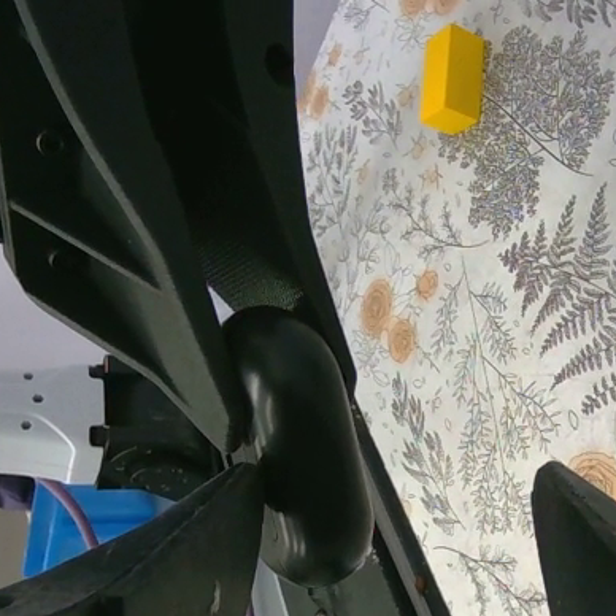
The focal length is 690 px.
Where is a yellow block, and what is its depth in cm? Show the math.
Location: (453, 64)
Opposite edges: (425, 76), (482, 81)
Size in the image = √((482 - 425)² + (81 - 76)²) = 57 px
Actual size ≈ 3.2 cm
Depth = focal length · actual size / size in the image = 690 · 3.2 / 57 = 38.7 cm
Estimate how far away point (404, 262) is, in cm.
43.8
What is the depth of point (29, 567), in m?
0.873
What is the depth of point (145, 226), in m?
0.136
